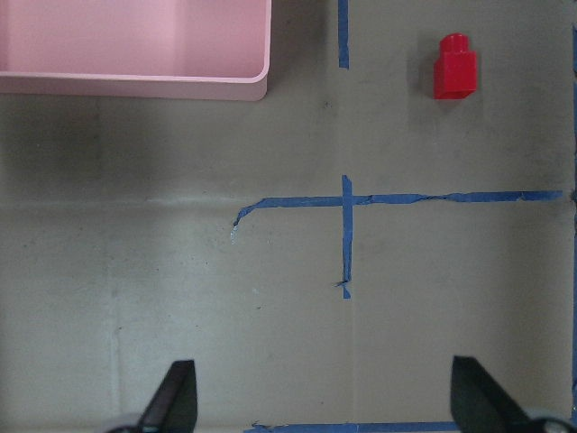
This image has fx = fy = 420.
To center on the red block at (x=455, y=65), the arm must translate right.
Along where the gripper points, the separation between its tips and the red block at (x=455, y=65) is 252mm.
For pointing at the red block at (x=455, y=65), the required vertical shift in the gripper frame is up.
